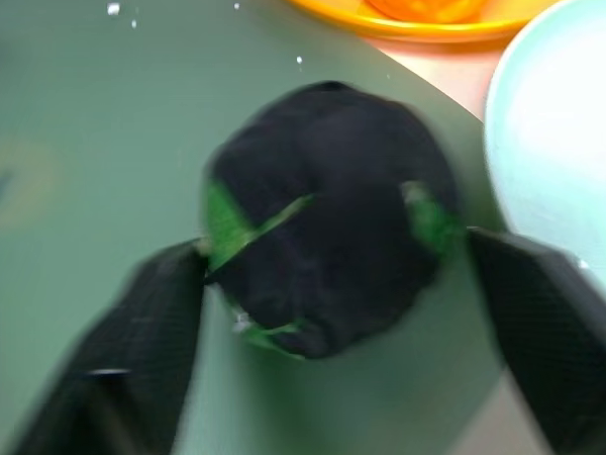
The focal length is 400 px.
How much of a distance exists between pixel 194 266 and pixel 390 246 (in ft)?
0.142

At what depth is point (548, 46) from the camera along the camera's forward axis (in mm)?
147

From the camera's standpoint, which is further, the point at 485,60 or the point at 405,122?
the point at 485,60

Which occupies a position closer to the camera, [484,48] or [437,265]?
[437,265]

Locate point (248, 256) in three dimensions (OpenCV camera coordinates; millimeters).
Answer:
(-11, 6, 81)

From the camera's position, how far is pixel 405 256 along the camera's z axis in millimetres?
84

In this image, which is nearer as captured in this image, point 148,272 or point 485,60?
point 148,272

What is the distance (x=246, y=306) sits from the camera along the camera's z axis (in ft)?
0.271

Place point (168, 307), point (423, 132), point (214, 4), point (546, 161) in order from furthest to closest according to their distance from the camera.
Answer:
point (214, 4), point (546, 161), point (423, 132), point (168, 307)

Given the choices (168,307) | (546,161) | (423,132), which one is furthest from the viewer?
(546,161)

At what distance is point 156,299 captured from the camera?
0.070 meters

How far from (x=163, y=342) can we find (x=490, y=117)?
0.115 m

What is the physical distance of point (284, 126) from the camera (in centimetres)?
8.8

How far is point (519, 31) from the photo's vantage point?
0.157m

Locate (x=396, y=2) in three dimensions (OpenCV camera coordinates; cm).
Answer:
(3.9, -9.3, 16.3)

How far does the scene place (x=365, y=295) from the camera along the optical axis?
3.32 inches

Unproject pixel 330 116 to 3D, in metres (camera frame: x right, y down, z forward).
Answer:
(0.006, -0.024, 0.088)

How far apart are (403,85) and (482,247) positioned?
87mm

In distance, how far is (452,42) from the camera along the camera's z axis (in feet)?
0.540

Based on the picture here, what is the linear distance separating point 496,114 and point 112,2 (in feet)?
0.640

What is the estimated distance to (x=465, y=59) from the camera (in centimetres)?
16.2

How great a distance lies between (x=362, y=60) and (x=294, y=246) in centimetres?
11.7
